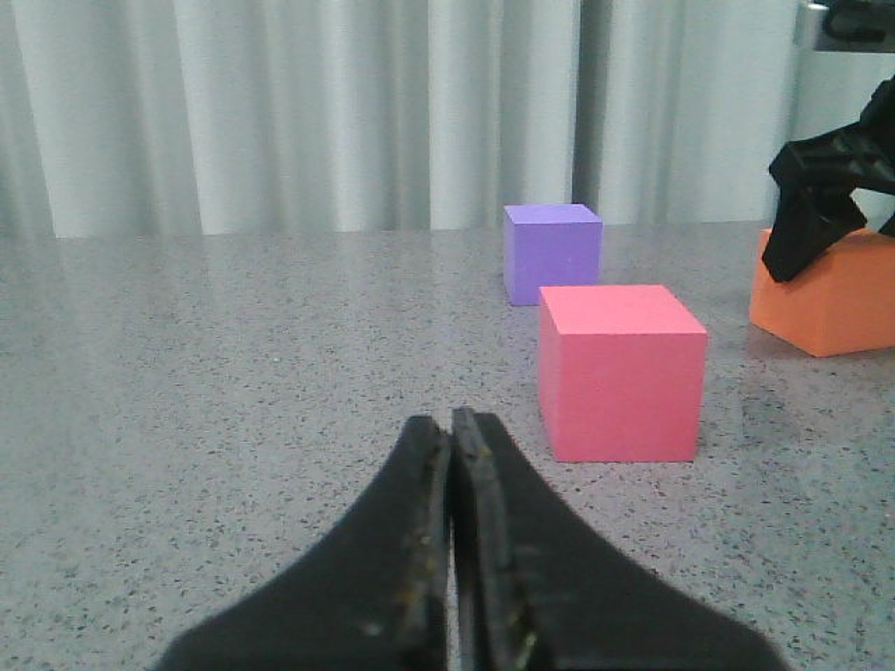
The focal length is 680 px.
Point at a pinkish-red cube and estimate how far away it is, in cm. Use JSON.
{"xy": [620, 348], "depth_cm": 27.7}
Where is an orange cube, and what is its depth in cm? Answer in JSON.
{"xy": [831, 311], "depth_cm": 38.7}
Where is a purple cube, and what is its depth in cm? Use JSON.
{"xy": [551, 241], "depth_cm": 46.6}
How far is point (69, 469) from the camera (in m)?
0.30
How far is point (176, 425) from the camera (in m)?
0.33
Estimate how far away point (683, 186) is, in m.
0.71
